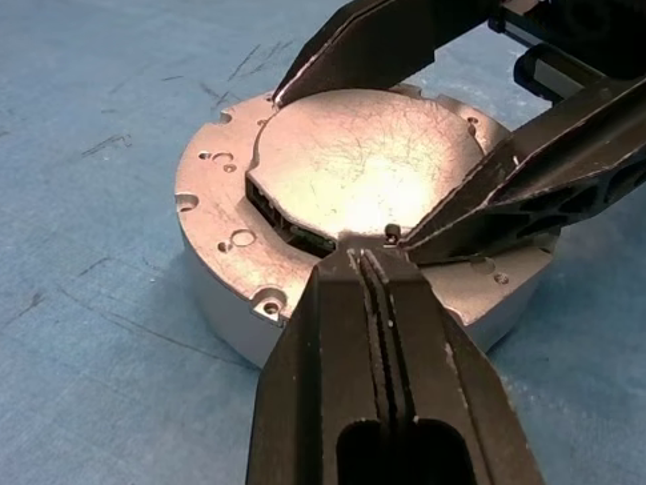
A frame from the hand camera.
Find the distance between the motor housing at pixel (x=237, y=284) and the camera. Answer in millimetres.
108
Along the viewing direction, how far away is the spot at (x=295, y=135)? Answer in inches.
5.0
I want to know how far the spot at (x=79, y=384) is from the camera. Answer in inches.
4.9
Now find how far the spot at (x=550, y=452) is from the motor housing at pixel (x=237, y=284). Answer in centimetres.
8.2
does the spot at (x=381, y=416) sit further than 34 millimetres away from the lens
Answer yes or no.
yes
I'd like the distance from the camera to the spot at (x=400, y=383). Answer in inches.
2.6
